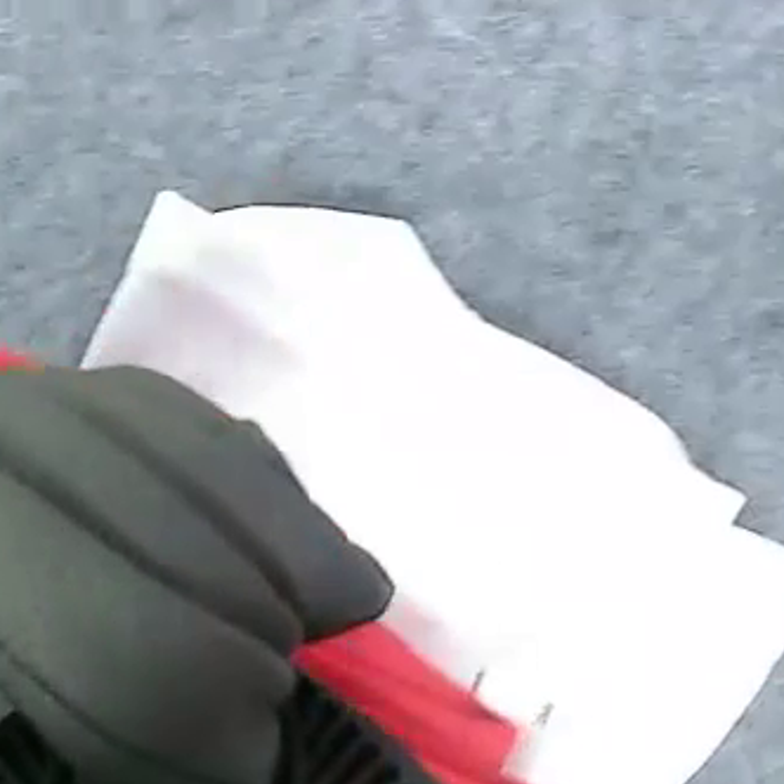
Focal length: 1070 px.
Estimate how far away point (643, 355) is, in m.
0.22
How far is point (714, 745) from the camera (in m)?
0.21
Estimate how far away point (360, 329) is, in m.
0.22
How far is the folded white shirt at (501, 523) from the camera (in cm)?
21.8
